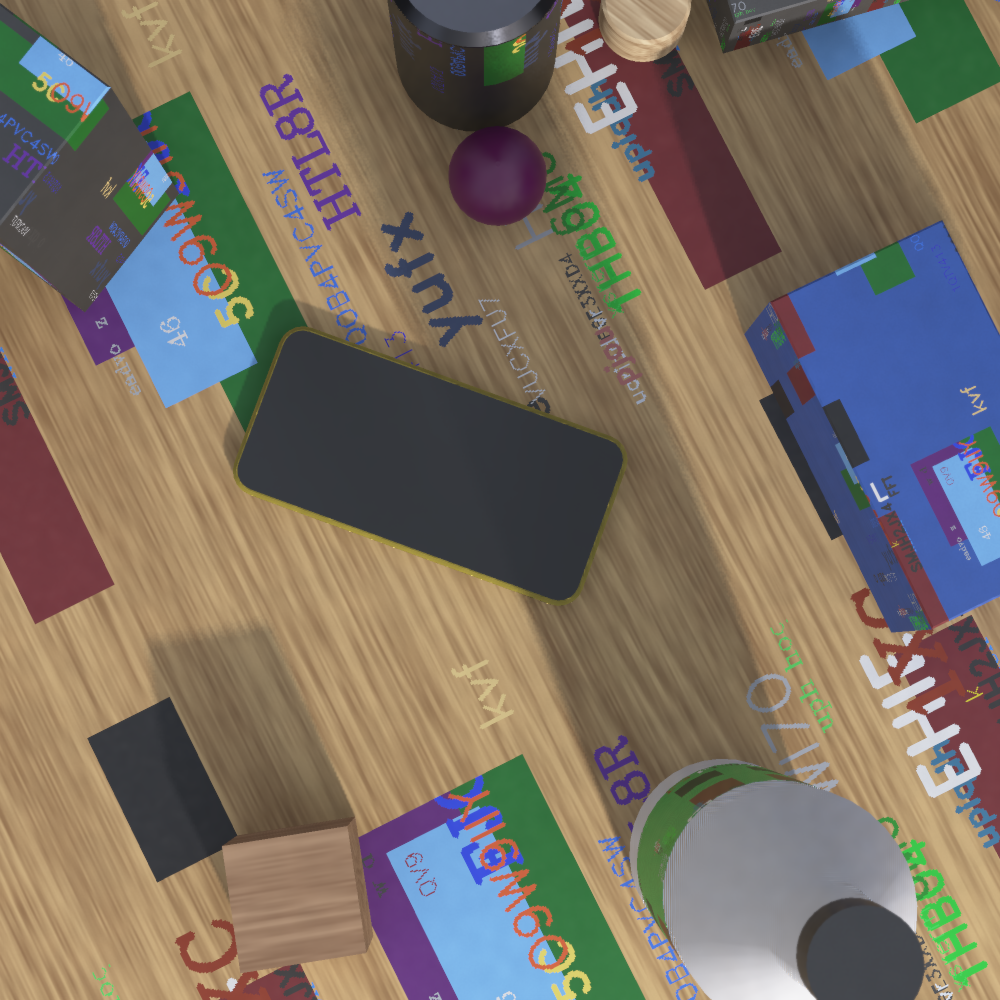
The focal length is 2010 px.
Camera distance of the bottle located at x=776, y=887? Reply in plain English.
57.7 cm.
Can you tell if the box located at x=898, y=420 is more than 150 cm away from the camera? Answer yes or no.
no
Looking at this photo, what's the depth of the spot at pixel x=371, y=495? Reply in plain English.
Looks like 81.1 cm.
